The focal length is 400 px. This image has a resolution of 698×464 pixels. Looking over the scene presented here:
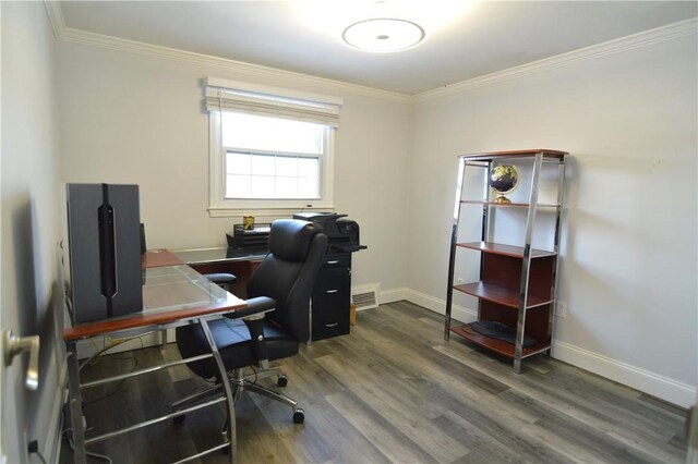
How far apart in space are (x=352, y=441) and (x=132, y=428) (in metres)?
1.05

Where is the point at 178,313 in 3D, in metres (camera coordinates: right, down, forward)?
(-0.68, 0.32, 1.58)

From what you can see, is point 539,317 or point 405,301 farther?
point 405,301

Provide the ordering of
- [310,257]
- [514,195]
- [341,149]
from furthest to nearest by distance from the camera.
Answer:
[341,149] → [514,195] → [310,257]

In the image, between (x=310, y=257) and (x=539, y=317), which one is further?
(x=539, y=317)

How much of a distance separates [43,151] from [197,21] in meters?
1.21

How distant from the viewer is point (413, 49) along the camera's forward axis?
115 inches

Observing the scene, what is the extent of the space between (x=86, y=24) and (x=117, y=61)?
0.31 m

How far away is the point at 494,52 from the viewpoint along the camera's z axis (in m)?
2.96

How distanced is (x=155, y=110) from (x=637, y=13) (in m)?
3.28

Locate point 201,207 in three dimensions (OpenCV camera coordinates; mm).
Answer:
(-1241, -206, 3322)

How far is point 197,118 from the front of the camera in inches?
128

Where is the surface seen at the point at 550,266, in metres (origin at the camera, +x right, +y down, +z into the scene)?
(1.58, 0.27, 3.11)

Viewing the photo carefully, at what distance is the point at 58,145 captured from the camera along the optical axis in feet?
8.77

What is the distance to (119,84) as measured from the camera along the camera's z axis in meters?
2.93

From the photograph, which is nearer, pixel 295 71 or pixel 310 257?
pixel 310 257

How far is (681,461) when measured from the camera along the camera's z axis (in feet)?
6.44

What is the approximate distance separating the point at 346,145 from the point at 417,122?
92 centimetres

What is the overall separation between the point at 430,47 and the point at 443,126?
1.28 metres

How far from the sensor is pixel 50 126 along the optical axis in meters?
2.36

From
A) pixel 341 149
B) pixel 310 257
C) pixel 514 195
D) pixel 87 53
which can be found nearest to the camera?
pixel 310 257

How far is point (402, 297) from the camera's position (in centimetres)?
461

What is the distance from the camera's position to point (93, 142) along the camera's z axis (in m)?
2.87
